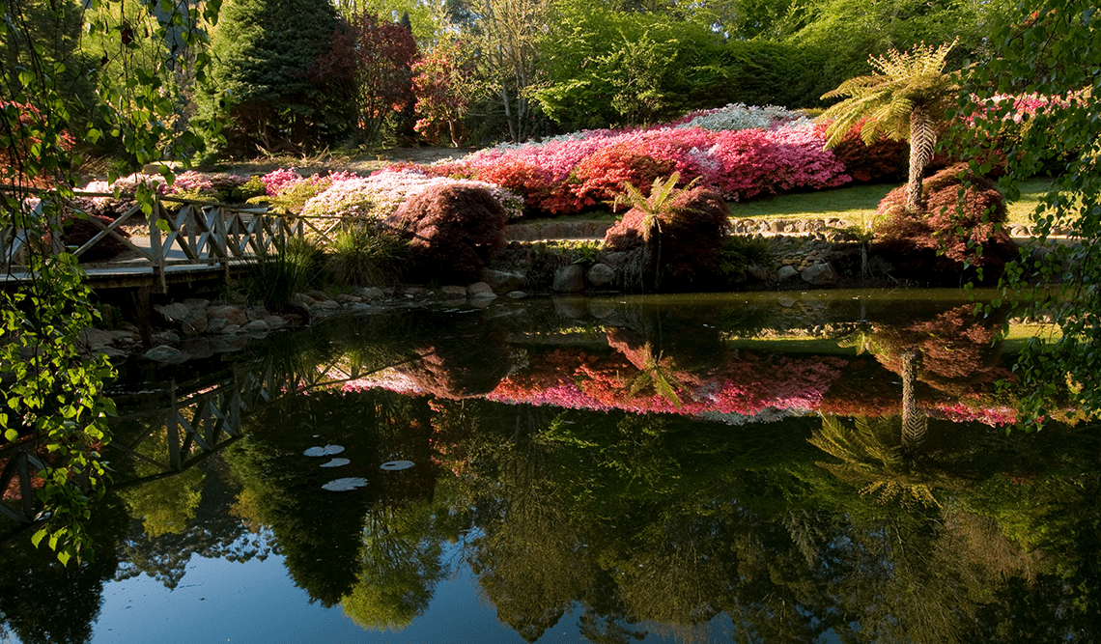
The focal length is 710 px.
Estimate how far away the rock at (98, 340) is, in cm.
675.4
